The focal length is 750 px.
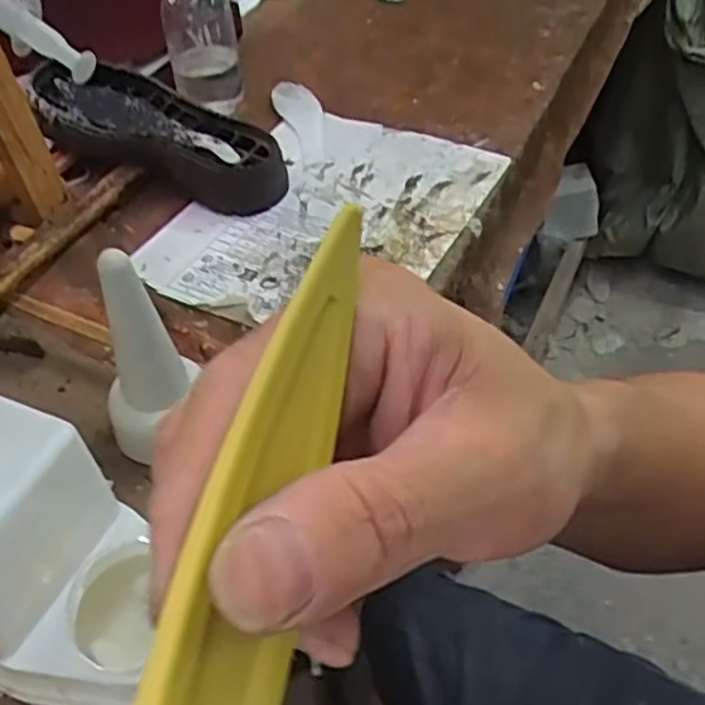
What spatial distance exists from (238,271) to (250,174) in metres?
0.105

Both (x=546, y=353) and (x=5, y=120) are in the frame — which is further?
(x=546, y=353)

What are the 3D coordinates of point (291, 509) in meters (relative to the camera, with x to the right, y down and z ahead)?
(-0.010, 0.026, 0.126)

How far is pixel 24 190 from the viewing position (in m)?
0.644

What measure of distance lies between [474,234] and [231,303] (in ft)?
0.691

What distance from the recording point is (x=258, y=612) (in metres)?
0.116

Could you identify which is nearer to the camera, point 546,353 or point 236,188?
point 236,188

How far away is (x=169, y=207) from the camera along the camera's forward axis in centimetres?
67.5

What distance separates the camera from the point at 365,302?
0.149m

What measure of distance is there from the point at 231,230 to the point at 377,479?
552 mm

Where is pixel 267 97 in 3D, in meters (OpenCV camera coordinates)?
(-0.092, -0.273, 0.808)

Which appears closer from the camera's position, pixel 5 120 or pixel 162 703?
pixel 162 703

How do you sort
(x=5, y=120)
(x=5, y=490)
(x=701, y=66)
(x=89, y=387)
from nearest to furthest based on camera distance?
(x=5, y=490), (x=89, y=387), (x=5, y=120), (x=701, y=66)

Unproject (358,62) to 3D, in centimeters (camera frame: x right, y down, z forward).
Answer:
(0.7, -33.0, 85.6)

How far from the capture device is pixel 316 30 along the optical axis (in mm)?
926

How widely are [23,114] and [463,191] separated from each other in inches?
14.73

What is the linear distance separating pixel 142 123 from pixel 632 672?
62.2 cm

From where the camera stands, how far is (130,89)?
0.730m

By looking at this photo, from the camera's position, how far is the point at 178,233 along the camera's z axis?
2.150ft

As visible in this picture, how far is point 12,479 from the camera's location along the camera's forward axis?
360 millimetres

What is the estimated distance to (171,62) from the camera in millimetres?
781

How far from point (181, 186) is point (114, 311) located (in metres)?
0.266

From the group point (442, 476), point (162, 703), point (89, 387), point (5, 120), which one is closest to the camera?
point (162, 703)
